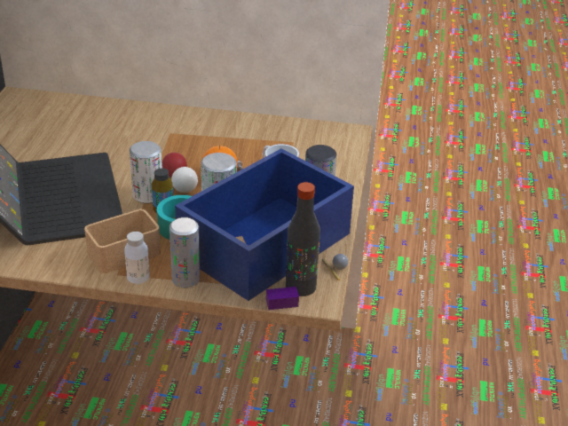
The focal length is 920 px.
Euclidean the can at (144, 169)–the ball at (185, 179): 0.3 feet
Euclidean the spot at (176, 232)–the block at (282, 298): 0.8 feet
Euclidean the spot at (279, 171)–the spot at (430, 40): 8.3 feet
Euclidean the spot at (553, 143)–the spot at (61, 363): 6.8 feet
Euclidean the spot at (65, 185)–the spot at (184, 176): 0.9 feet
